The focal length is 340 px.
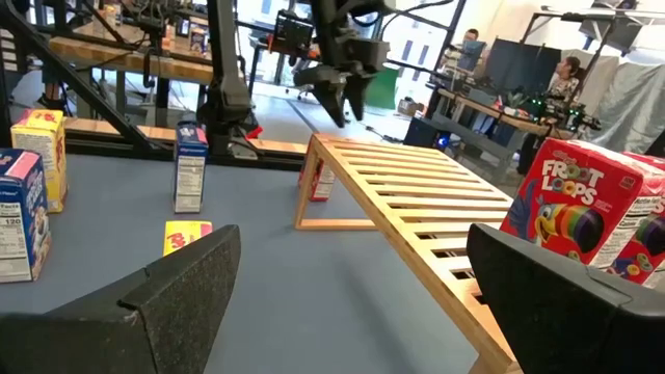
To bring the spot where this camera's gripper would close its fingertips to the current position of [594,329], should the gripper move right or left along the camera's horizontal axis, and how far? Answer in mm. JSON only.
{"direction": "right", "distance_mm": 39}

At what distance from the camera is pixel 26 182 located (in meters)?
0.325

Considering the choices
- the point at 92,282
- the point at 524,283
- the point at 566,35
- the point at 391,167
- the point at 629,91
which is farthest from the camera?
the point at 566,35

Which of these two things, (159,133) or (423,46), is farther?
(423,46)

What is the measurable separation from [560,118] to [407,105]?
6.523 ft

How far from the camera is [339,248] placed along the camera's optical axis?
1.834ft

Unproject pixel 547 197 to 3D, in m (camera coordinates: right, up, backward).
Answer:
(0.175, -0.011, -0.272)

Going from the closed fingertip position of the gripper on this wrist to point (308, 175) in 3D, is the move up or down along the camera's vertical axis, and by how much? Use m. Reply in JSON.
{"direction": "up", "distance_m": 0.033}

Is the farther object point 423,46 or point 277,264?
point 423,46

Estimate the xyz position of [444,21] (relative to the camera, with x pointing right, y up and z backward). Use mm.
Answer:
(1533, 2185, -4523)

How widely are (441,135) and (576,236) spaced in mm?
3491

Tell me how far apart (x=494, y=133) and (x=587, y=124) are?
2.603 feet

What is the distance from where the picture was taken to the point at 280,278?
46.1 cm

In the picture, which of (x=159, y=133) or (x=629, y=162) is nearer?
(x=629, y=162)

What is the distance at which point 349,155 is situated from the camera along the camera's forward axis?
1.565ft

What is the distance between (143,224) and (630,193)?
0.539 meters

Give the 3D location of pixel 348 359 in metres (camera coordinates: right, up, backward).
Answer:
(0.021, -0.195, -0.374)

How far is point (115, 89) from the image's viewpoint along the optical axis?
2.522 metres

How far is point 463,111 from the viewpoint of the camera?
12.442ft

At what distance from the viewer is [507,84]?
3637 millimetres

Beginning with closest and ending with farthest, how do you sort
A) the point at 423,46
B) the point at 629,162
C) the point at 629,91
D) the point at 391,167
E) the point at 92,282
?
the point at 629,162 → the point at 92,282 → the point at 391,167 → the point at 629,91 → the point at 423,46

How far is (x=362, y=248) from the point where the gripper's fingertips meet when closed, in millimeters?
478

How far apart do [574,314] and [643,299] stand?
0.037 ft

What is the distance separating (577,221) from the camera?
0.251 m

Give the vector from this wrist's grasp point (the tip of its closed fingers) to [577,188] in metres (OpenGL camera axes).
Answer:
(0.175, 0.015, -0.143)

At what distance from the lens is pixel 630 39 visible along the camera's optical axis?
3.347m

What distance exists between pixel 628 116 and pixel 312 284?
4183 millimetres
